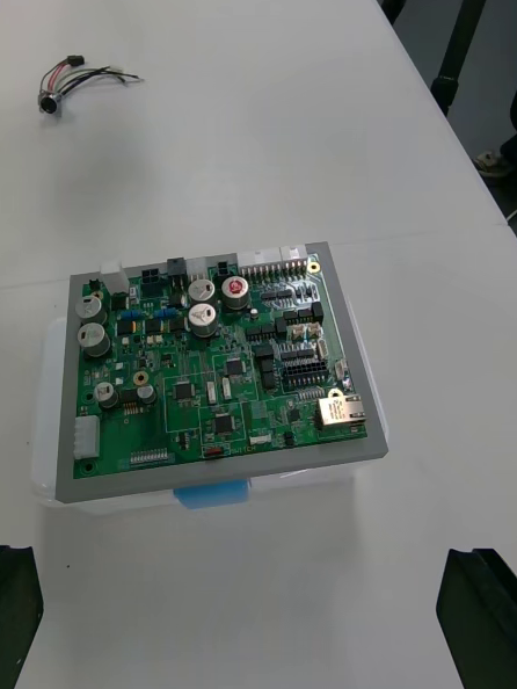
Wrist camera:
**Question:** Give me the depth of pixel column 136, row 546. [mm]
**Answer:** ~369 millimetres

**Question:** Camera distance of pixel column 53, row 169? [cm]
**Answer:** ~60.5 centimetres

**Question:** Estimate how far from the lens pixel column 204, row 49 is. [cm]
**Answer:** ~75.3 centimetres

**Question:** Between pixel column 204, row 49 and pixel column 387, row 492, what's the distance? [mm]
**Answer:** ~748 millimetres

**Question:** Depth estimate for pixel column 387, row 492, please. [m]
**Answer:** ~0.386 metres

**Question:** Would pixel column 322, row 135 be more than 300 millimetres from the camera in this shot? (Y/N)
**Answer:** Y

